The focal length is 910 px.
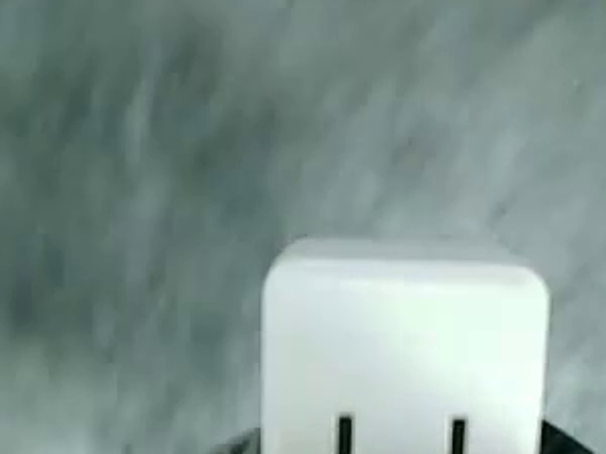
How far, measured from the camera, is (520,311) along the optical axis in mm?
100

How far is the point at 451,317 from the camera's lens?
0.331ft

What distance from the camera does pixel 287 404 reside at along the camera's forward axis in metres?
0.105

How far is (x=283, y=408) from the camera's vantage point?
0.105 metres

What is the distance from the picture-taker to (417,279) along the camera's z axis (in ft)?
0.331

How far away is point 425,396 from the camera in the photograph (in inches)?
4.04

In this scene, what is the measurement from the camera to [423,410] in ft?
0.338
